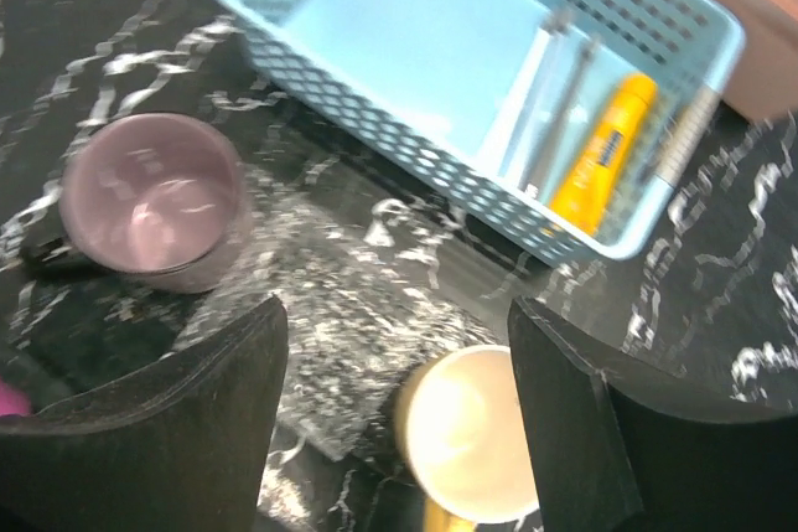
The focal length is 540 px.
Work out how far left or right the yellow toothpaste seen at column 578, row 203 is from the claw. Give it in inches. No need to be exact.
5 inches right

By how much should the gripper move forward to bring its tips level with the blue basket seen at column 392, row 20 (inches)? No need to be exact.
12 inches

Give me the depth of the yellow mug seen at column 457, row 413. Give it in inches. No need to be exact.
10 inches

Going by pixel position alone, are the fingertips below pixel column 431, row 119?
yes

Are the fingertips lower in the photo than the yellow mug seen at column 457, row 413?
no

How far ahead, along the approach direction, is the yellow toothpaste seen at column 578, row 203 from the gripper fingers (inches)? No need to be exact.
7 inches

